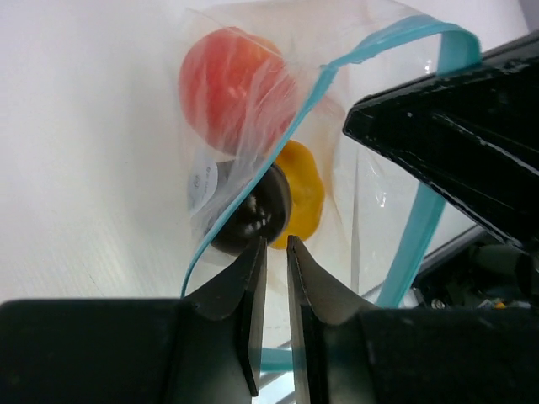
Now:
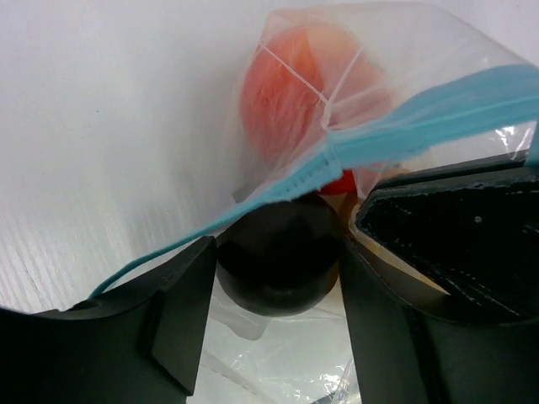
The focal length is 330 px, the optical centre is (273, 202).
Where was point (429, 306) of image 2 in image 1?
on the gripper
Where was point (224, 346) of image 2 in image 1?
hidden
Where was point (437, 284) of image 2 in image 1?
on the gripper
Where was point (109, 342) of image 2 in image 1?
on the gripper
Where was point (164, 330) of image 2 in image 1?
on the gripper
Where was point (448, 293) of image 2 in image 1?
on the gripper
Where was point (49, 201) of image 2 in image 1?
[102, 223]
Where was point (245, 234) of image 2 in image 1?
moved
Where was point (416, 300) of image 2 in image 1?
on the gripper
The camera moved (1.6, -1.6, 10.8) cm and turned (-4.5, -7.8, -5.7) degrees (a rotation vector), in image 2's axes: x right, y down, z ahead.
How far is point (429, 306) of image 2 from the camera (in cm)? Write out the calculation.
In image 1: it moves with the camera, so can't triangulate
Depth ≈ 7.2 cm
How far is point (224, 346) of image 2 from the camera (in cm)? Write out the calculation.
In image 1: hidden, so can't triangulate
Depth ≈ 19.2 cm
